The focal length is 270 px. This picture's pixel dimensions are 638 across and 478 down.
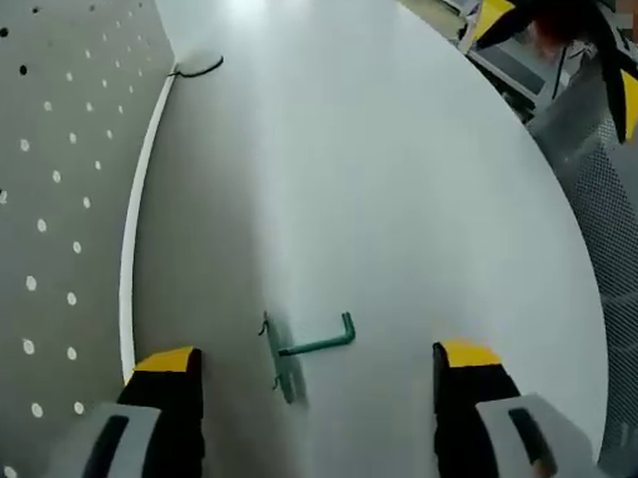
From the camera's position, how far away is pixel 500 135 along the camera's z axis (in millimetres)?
188

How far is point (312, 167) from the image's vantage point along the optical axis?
166 mm

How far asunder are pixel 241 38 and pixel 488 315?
0.372m

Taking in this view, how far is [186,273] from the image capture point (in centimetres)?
13.7

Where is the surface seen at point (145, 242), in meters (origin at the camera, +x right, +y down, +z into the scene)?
(-0.111, 0.004, 0.144)

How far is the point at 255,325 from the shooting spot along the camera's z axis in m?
0.128

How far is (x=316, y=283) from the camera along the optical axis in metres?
0.138

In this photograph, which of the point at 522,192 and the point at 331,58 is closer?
the point at 522,192

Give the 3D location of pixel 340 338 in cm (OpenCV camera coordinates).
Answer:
(1.1, 4.9, 12.4)

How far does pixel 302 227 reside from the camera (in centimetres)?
15.0

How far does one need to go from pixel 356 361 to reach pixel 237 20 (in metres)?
0.432

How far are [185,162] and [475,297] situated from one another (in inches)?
8.32

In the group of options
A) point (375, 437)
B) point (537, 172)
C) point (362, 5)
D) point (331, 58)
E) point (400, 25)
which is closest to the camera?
point (375, 437)

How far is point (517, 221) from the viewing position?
154mm

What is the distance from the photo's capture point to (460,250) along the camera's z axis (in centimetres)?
14.5

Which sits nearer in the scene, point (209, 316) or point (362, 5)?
point (209, 316)

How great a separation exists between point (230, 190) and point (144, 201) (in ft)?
0.220
